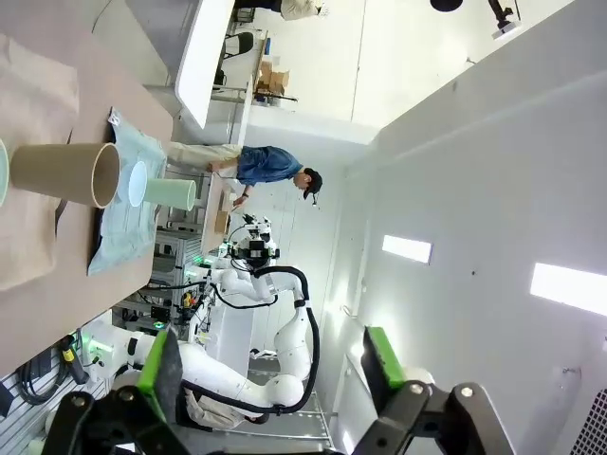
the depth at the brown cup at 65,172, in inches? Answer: 13.6in
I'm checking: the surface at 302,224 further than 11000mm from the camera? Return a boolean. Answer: false
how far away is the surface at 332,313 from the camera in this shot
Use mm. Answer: 4912mm
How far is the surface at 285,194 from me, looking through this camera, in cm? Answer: 491.0cm
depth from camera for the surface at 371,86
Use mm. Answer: 3875mm
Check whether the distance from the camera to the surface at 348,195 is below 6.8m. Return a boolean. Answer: true
